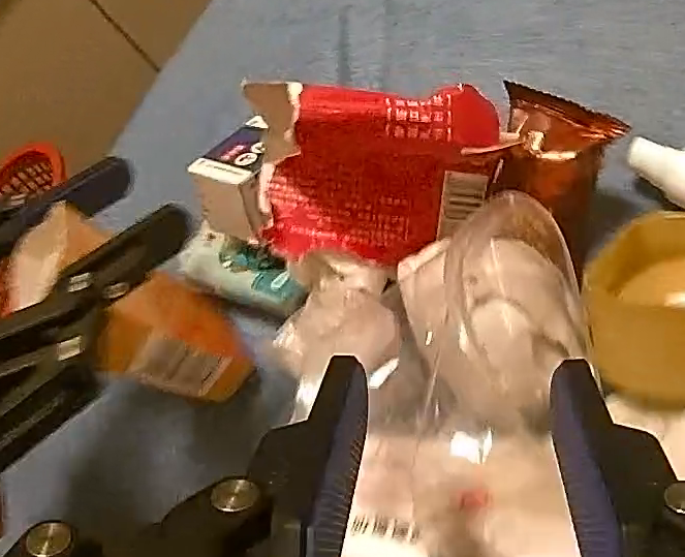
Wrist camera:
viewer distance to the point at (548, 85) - 276 millimetres.
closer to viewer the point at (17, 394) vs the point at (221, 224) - The point at (17, 394).
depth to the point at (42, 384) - 164 millimetres.
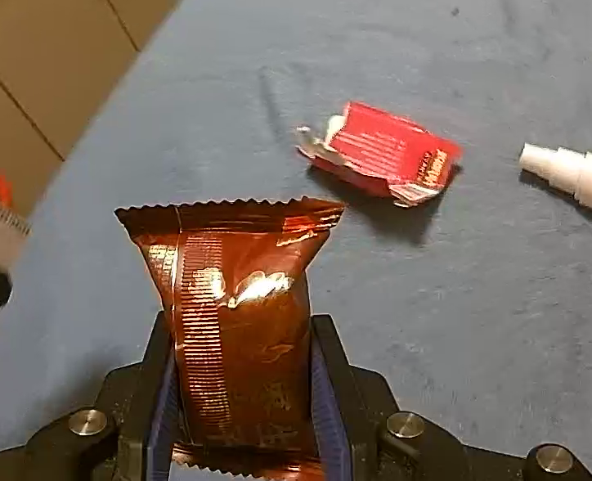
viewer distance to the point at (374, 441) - 81 millimetres.
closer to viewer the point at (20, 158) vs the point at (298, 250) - The point at (298, 250).
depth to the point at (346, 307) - 264 millimetres.
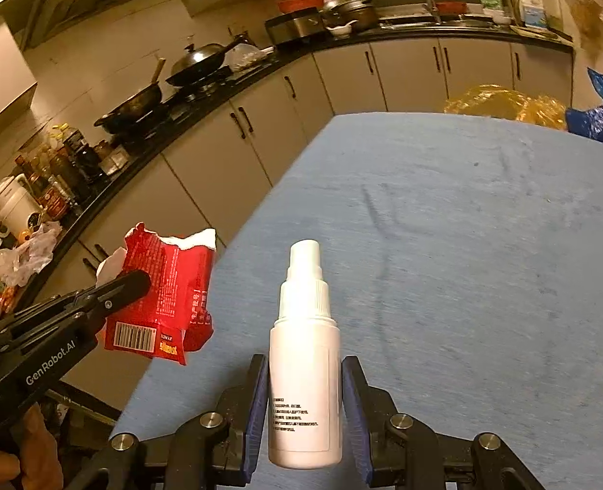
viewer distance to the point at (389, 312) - 255 millimetres.
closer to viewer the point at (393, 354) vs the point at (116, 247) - The point at (393, 354).
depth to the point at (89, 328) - 123 millimetres.
